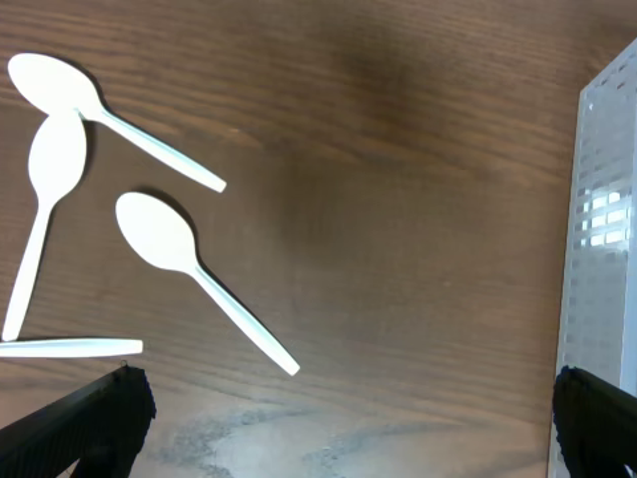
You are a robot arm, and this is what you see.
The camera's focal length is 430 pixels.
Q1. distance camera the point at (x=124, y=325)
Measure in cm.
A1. 30.4 centimeters

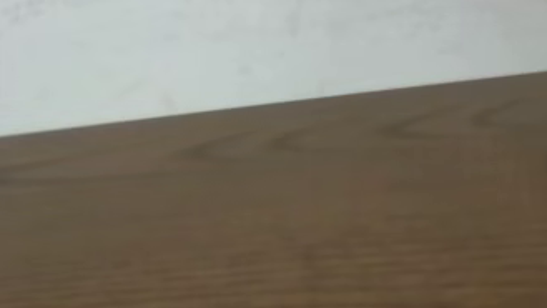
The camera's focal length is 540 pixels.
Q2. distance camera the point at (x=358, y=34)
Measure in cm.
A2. 59.1 centimeters

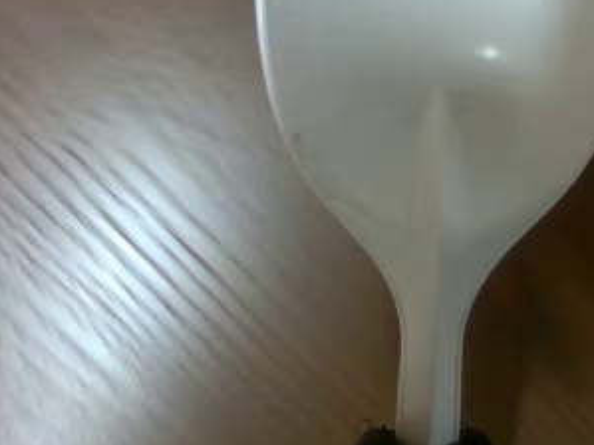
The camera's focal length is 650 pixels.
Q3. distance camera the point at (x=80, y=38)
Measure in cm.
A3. 11.3 centimeters

